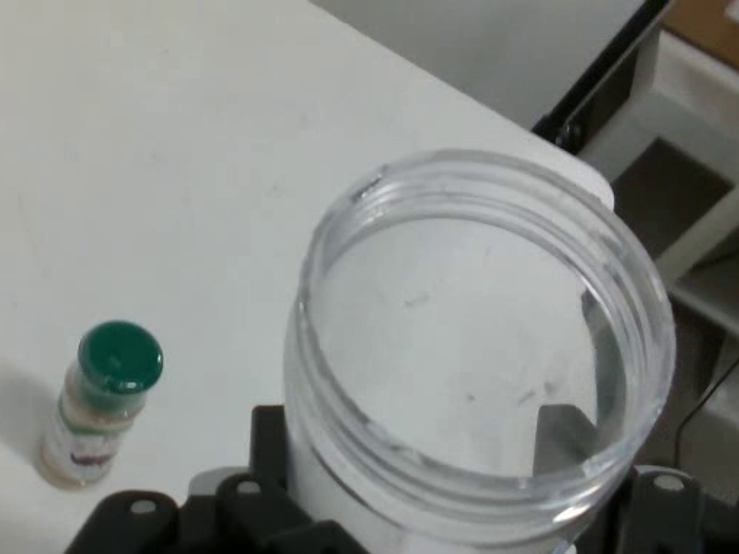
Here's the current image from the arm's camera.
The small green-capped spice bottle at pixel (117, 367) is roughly 3.5 cm across.
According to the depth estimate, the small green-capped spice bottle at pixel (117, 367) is 37.5 cm from the camera.
